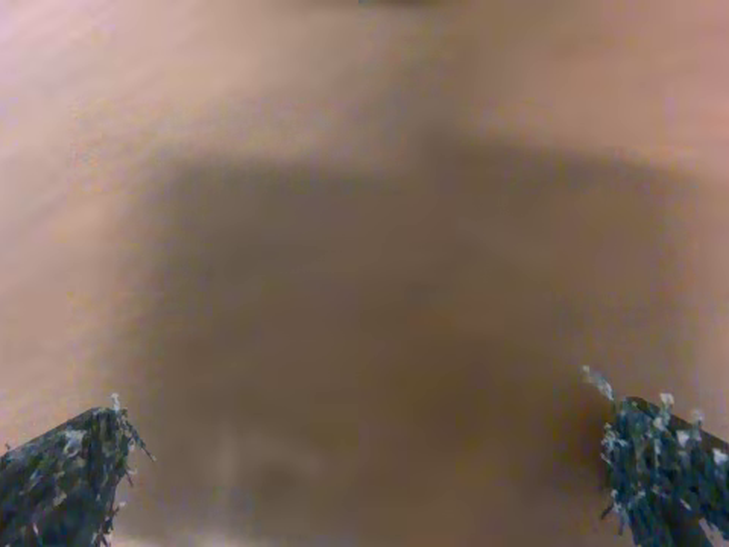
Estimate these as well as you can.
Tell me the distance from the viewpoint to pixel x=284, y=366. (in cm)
About 10.8 centimeters.
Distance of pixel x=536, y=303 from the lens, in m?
Roughly 0.103 meters.
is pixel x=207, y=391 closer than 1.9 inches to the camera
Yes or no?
no
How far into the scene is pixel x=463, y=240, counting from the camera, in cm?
Depth: 10.6 centimeters.
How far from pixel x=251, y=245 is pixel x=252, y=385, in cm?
Close to 3.1 centimeters.
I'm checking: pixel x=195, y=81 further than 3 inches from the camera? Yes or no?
yes
